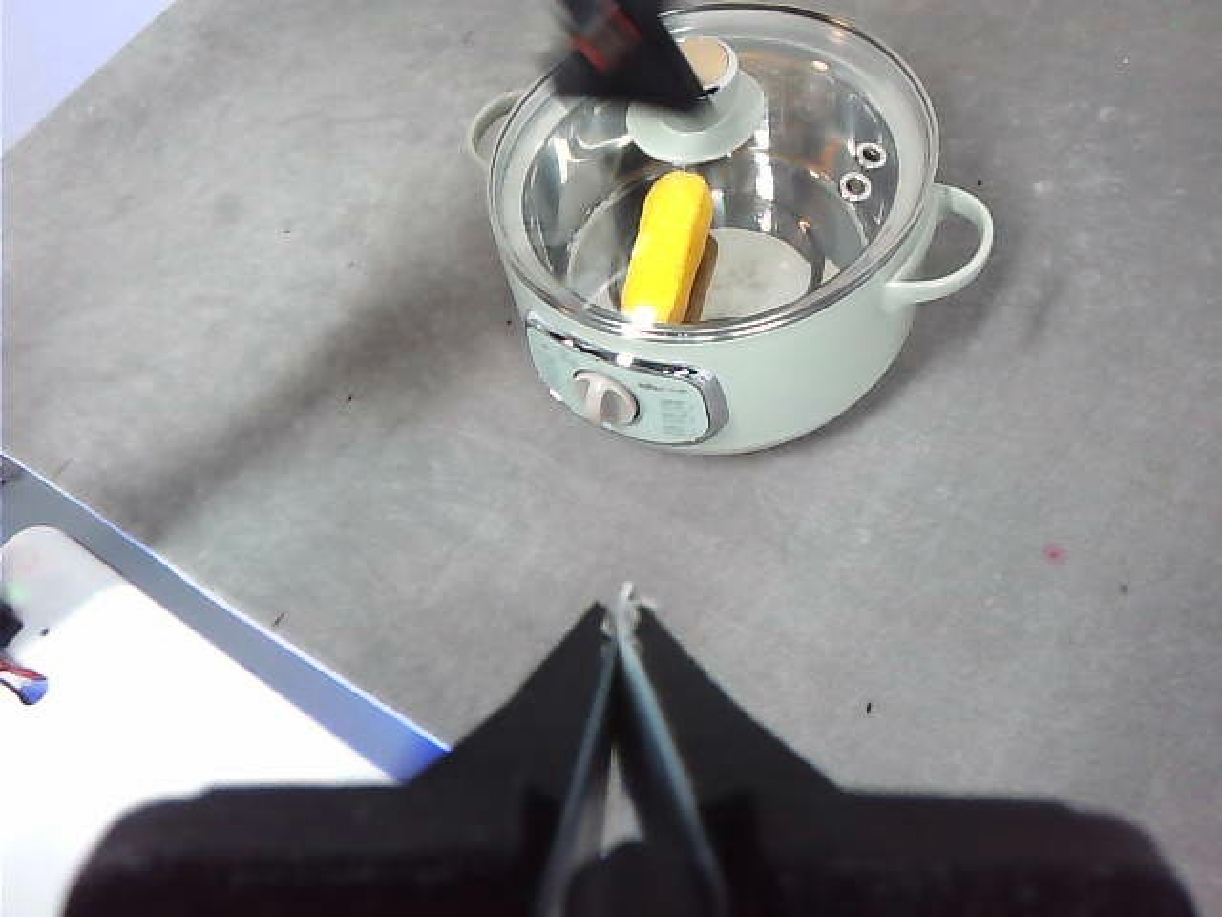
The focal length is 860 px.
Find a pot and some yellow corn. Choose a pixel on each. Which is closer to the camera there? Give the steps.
Pot: at (762, 381), depth: about 44.2 cm
Yellow corn: at (667, 251), depth: about 50.1 cm
Compare the depths: 44.2 < 50.1
Answer: pot
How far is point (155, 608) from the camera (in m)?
0.540
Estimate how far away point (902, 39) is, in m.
0.671
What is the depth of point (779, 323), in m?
0.412
